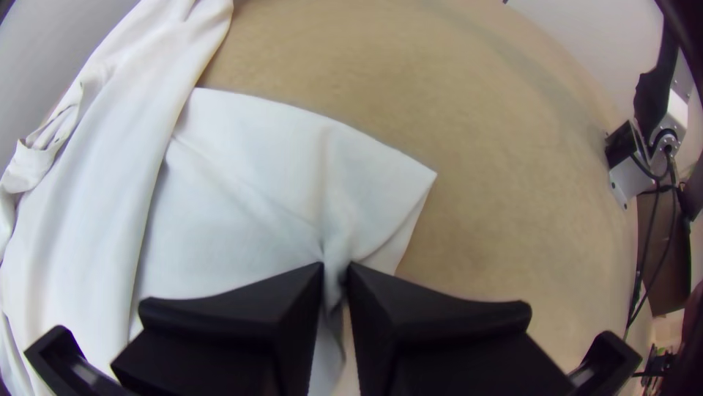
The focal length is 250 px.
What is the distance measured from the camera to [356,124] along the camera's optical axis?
14.6cm

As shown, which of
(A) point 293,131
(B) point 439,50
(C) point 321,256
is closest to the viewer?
(C) point 321,256

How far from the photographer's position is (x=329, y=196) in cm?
12.6

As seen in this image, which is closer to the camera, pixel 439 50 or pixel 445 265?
pixel 445 265

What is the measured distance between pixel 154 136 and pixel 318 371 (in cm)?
16.9

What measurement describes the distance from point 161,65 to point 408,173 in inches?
8.28

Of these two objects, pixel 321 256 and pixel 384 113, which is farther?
pixel 384 113

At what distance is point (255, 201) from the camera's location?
0.126 meters

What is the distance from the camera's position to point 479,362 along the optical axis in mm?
34

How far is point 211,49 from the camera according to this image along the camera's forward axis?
16.5 centimetres

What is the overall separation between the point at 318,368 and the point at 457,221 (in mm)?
105

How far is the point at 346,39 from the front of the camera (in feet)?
0.575

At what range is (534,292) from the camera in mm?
114

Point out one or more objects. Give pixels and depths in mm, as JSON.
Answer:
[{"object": "shirt", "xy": [249, 176], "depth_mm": 130}]

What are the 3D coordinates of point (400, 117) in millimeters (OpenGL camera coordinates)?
(42, 54, -149)

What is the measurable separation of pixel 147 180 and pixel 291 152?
0.302 ft

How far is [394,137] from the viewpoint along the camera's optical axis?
5.66 inches

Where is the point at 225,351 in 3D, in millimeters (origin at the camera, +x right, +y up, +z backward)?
(-20, -28, -39)
